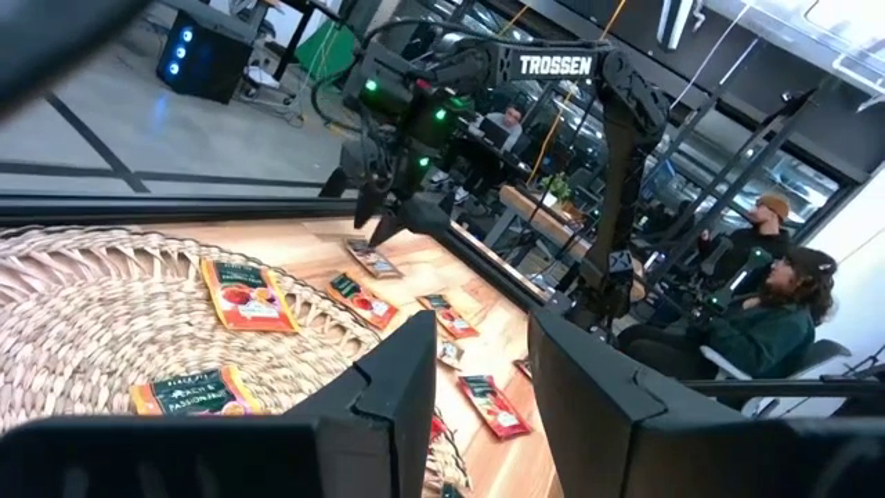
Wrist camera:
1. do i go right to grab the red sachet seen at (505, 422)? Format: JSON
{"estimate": true}
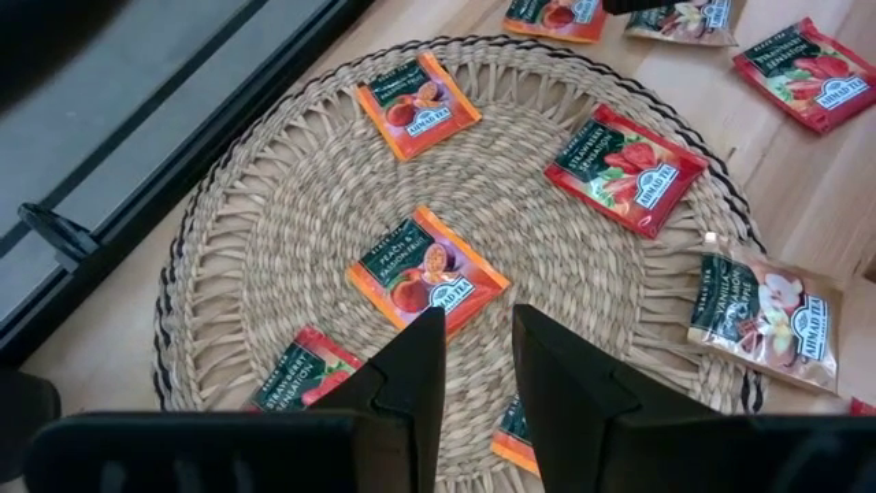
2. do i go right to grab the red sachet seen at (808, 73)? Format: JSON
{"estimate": true}
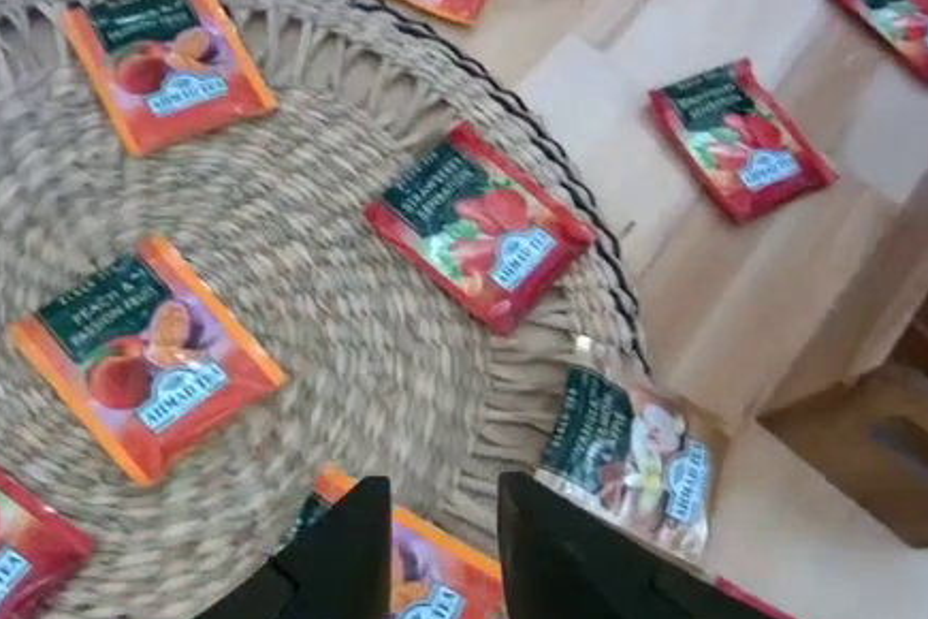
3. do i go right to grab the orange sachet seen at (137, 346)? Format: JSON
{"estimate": false}
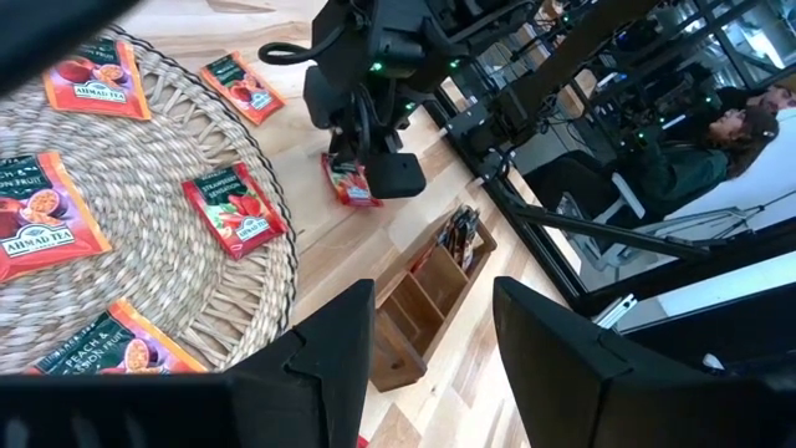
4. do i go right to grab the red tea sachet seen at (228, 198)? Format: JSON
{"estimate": false}
